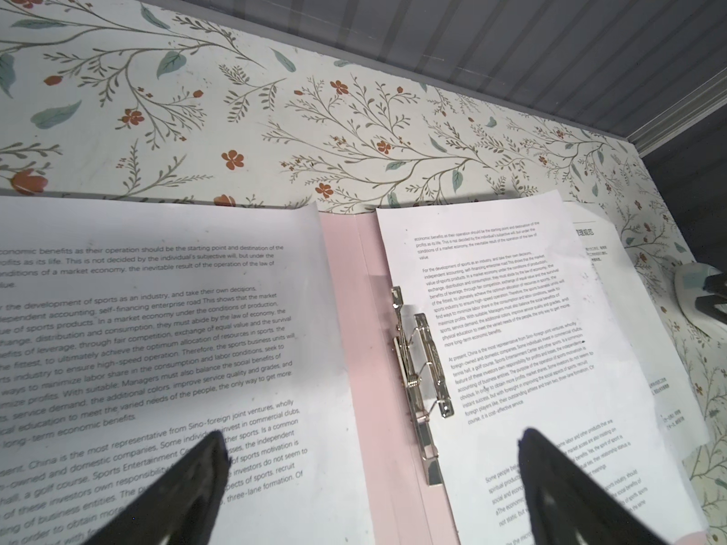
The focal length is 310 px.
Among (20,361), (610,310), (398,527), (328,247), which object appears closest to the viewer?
(20,361)

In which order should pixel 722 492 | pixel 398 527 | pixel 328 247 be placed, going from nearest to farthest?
pixel 398 527
pixel 328 247
pixel 722 492

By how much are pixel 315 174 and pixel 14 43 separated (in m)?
0.21

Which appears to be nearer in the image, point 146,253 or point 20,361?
point 20,361

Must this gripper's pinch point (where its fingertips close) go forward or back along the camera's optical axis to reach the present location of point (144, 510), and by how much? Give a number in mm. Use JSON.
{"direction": "back", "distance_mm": 28}

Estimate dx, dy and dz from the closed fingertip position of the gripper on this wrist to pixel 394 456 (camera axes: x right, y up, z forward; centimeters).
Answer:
(1.9, -6.5, 11.2)

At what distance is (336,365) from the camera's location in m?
0.21

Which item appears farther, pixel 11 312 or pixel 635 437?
pixel 635 437

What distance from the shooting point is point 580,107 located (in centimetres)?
52.9

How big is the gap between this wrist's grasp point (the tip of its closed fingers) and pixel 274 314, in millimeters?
135

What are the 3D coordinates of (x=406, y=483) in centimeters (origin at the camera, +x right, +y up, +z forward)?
(2.9, -13.1, 20.3)

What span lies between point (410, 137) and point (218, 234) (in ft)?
0.74

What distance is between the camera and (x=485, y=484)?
219mm

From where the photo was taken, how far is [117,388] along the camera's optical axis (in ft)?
0.55

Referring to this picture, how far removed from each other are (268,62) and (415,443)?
337 millimetres

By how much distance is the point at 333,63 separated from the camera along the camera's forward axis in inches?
13.02

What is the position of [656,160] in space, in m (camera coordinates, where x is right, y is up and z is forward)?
(0.601, 0.216, 0.608)

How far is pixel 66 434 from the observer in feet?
0.51

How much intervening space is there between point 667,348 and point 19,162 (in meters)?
0.64

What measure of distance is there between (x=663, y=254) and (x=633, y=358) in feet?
0.98

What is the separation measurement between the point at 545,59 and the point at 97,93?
20.74 inches

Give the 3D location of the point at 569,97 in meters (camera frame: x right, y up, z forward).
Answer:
(0.347, 0.275, 0.505)

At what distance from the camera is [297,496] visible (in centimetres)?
17.9

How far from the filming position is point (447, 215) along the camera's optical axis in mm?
290

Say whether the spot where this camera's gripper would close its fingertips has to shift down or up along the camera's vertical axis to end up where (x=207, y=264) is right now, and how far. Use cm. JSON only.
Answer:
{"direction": "up", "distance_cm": 5.6}

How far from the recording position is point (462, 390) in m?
0.24

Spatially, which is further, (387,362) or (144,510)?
(387,362)
